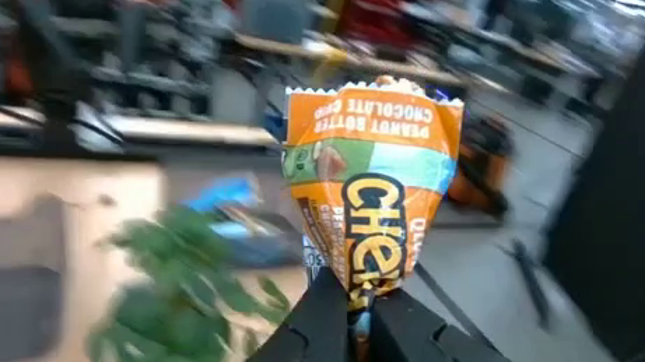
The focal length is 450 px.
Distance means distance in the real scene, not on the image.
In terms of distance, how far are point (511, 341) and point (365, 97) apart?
2047mm

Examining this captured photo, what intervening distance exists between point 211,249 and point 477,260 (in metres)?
2.246

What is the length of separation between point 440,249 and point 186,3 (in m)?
1.732

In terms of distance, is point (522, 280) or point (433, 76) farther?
point (433, 76)

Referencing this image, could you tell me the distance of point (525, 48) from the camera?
5.012 metres

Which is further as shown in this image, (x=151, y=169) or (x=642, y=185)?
(x=642, y=185)

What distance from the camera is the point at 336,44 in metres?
2.525

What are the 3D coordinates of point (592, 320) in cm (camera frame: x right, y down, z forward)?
(127.6, 66.3, 214.1)

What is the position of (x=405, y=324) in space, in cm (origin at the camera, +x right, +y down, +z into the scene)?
(1.3, 2.4, 7.3)

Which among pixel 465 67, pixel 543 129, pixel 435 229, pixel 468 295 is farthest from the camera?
pixel 543 129

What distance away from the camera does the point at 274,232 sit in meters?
0.527

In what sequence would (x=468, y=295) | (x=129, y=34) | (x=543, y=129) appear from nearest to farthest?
(x=129, y=34), (x=468, y=295), (x=543, y=129)

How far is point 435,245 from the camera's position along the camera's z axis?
240.3 cm

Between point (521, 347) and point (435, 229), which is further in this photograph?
point (435, 229)

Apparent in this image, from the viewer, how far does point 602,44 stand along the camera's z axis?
203.93 inches

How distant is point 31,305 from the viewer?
324 mm

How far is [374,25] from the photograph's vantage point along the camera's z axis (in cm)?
393.5

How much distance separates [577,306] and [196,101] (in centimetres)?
216.6

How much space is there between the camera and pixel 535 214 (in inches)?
123.83

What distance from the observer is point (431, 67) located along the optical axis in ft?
9.546

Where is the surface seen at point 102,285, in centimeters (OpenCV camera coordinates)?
(-22.3, 10.6, 44.2)

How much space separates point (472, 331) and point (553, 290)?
730 mm

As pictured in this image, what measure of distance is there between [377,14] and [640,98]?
91.26 inches
